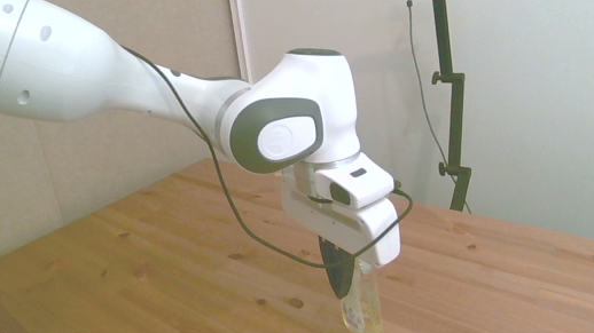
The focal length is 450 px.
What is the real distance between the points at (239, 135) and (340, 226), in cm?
19.1
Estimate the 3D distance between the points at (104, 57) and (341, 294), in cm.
44.1
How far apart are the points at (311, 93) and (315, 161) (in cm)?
8.9
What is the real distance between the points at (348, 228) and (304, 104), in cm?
17.2
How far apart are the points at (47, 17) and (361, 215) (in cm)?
37.5
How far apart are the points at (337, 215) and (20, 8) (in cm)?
41.1
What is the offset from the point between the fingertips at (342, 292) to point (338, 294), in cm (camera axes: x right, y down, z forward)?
-0.6, -0.1, -1.0
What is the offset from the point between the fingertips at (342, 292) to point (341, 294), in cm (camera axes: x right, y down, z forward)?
-0.4, -0.3, -1.5
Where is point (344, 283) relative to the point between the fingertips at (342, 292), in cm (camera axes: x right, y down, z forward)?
0.0, -2.0, -1.9
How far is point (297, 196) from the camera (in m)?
0.636
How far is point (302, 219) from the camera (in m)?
0.636
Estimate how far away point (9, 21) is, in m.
0.360
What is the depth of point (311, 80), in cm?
50.6
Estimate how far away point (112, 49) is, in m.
0.428
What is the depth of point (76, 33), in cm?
38.7
